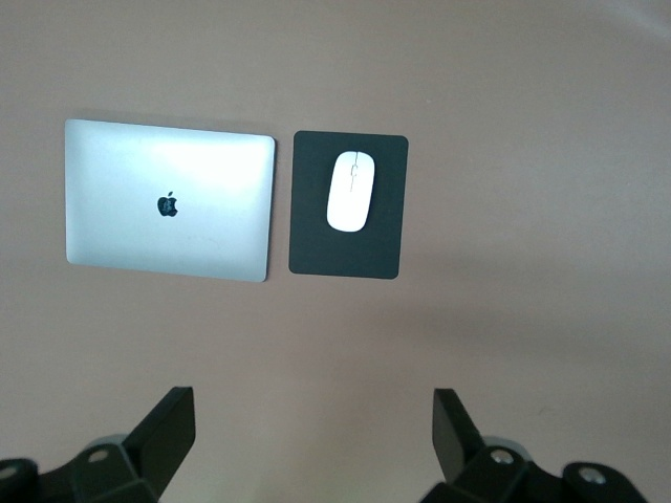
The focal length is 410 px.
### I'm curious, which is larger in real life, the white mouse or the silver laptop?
the silver laptop

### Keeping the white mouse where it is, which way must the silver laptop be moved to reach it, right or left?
right

